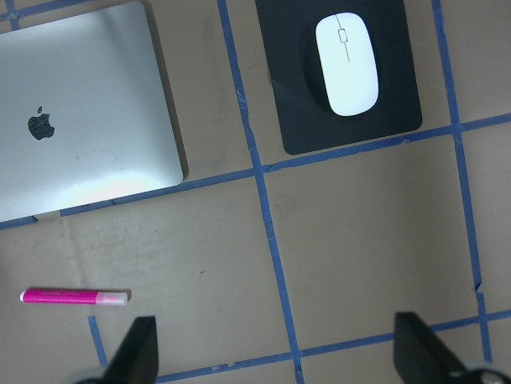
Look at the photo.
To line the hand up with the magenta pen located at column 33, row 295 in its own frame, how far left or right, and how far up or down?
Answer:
Left by 27.9 cm, then down by 12.0 cm.
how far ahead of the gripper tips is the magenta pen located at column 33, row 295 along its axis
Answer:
31.8 cm.
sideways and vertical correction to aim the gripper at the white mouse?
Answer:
Right by 9.6 cm, then up by 17.8 cm.
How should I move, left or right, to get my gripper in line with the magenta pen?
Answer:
Left.
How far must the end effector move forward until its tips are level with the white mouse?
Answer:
28.7 cm.
